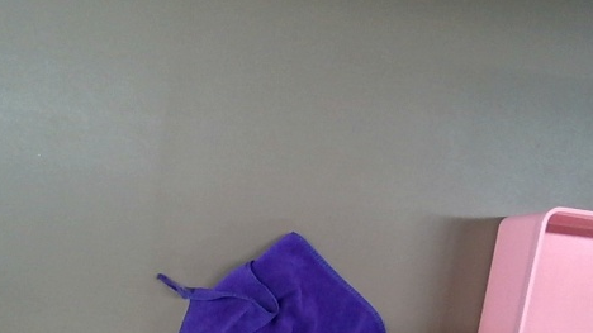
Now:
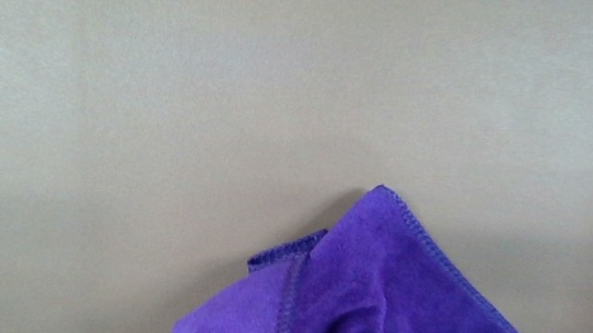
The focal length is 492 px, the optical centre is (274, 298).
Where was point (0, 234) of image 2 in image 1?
[113, 226]
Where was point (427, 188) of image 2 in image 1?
[327, 213]
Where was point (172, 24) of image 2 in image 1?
[208, 132]
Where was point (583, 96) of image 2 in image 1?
[400, 173]
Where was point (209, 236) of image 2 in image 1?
[219, 232]
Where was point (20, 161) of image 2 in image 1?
[128, 190]
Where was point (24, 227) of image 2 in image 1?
[125, 223]
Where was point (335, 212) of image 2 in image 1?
[282, 223]
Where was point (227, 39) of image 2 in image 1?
[233, 140]
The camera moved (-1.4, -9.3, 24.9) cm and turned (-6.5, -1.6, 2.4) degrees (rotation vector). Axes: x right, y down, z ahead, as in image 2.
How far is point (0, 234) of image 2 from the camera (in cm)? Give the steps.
Same point in image 1: (113, 226)
Lens distortion: small
With the camera's turn undone = (113, 226) rotated by (6.5, 1.6, -2.4) degrees = (121, 175)
Shift in x = 121 - 0 = 121 px
Pixels from centre = 121 - 274 = -153 px
Depth = (focal length · move right - pixels from centre · move ahead) / shift = (492 · (-1.4) - (-153) · 24.9) / 121 = (-688.8 - (-3809.7)) / 121 = 3120.9 / 121 = 25.8 cm
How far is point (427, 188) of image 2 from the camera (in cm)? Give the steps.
Same point in image 1: (327, 213)
Lens distortion: small
With the camera's turn undone = (327, 213) rotated by (6.5, 1.6, -2.4) degrees = (338, 151)
Shift in x = 338 - 427 = -89 px
Pixels from centre = 338 - 274 = 64 px
Depth = (focal length · move right - pixels from centre · move ahead) / shift = (492 · (-1.4) - 64 · 24.9) / (-89) = (-688.8 - 1593.6) / (-89) = -2282.4 / (-89) = 25.6 cm
